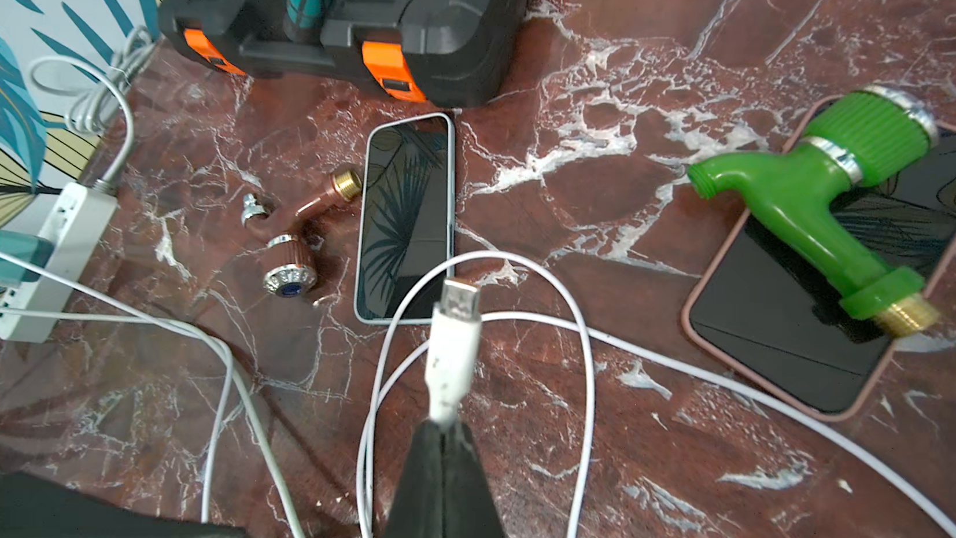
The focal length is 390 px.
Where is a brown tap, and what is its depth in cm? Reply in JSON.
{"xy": [293, 254], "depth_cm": 28.9}
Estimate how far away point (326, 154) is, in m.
0.354
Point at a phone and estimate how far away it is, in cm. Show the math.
Location: (408, 221)
Endpoints: (399, 302), (416, 120)
Size in pixels = sqrt((416 - 399)^2 + (302 - 120)^2) = 183 px
True size: about 13.5 cm
Depth = focal length * true size / size in pixels = 390 * 13.5 / 183 = 28.8 cm
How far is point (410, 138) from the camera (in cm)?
31.2
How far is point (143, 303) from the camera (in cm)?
37.9
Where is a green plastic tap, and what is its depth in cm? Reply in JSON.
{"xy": [819, 214], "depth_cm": 18.4}
